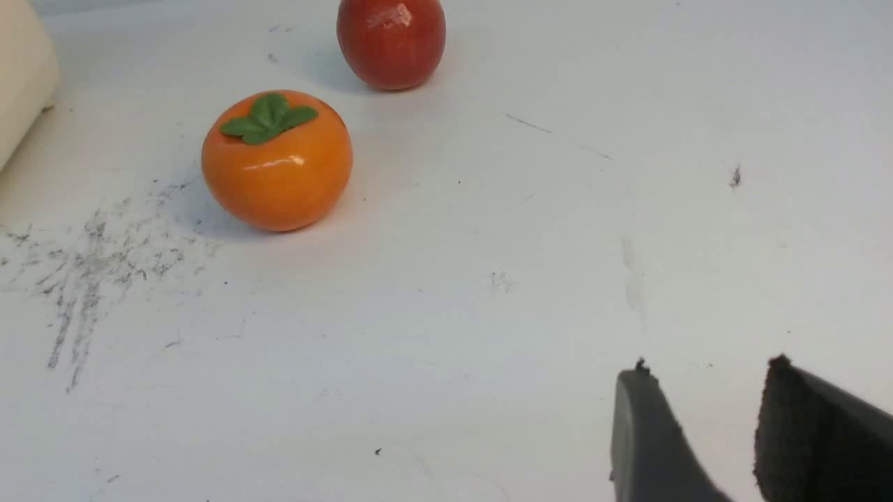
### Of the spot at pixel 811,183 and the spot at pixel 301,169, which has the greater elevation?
the spot at pixel 301,169

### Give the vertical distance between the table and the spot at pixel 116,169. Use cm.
approximately 0.0cm

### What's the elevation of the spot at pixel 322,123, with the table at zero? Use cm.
approximately 5.5cm

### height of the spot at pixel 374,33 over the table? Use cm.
approximately 5.2cm

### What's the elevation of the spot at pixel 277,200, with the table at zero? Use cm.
approximately 3.3cm

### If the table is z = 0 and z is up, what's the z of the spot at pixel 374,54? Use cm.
approximately 3.8cm

